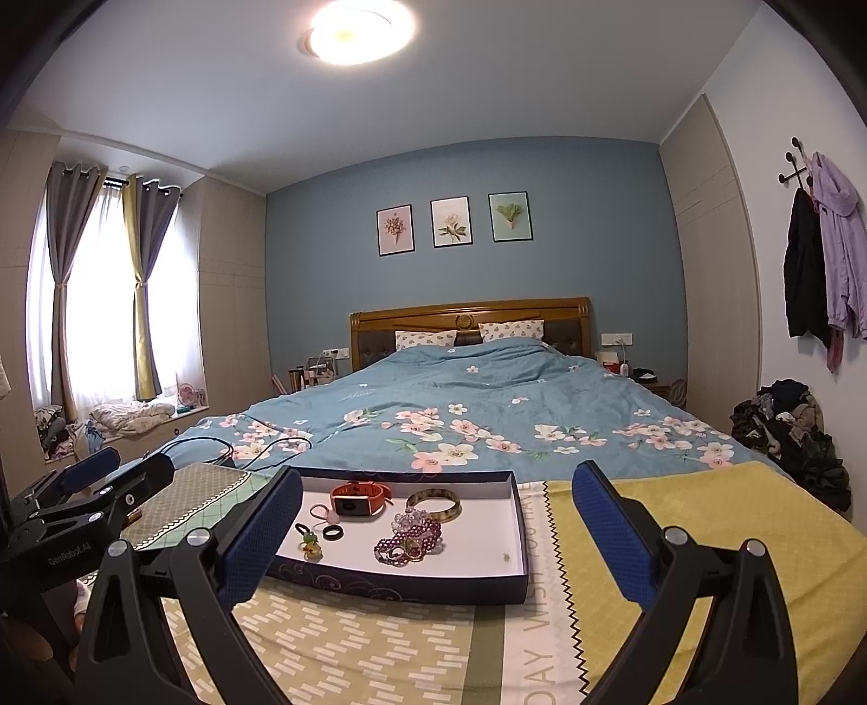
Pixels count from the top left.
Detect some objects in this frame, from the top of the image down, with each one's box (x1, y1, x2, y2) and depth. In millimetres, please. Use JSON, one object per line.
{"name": "framed botanical picture", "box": [489, 192, 533, 241], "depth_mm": 2254}
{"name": "framed botanical picture", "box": [431, 197, 472, 247], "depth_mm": 2360}
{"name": "framed botanical picture", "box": [377, 204, 415, 257], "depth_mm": 2475}
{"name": "patterned pillow", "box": [479, 319, 544, 342], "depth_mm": 2132}
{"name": "patterned pillow", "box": [395, 330, 457, 351], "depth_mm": 2366}
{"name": "blue floral blanket", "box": [167, 338, 767, 483], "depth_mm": 1087}
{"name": "orange smartwatch", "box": [331, 481, 392, 517], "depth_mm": 348}
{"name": "brown bangle bracelet", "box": [406, 488, 462, 524], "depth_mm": 346}

